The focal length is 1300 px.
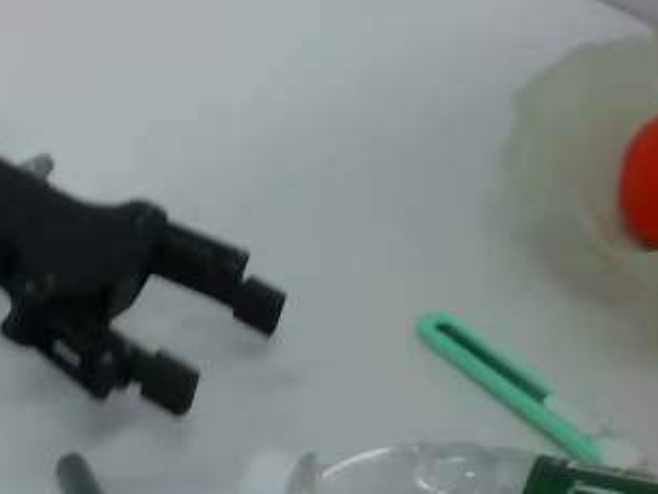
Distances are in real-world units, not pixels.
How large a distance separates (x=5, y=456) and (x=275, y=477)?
5.49 inches

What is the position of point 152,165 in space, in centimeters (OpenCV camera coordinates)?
(-9.5, -4.4, 70.6)

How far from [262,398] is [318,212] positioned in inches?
5.59

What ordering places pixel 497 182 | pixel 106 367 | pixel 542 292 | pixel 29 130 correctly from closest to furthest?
1. pixel 106 367
2. pixel 542 292
3. pixel 497 182
4. pixel 29 130

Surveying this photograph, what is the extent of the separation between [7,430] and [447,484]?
8.15 inches

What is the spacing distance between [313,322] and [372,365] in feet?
0.135

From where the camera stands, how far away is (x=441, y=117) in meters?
0.720

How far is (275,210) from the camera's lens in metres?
0.655

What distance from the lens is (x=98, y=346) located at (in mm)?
488

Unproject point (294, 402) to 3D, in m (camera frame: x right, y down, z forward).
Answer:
(-0.014, 0.064, 0.531)

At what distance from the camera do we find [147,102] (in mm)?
767

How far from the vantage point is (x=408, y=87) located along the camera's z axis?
0.752 m

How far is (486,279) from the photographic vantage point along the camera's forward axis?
0.590 metres

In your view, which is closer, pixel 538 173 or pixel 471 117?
pixel 538 173

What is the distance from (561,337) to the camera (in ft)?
1.804

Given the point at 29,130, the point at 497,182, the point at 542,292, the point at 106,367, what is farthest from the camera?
the point at 29,130

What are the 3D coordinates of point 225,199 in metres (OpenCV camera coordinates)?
(-0.053, -0.024, 0.669)

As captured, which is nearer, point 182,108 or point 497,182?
point 497,182

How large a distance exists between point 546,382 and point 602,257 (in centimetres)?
7.0

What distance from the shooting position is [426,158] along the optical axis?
2.243 ft

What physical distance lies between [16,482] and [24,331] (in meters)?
0.061

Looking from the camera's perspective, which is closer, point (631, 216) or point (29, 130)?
point (631, 216)

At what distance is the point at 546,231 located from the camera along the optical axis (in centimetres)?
61.7
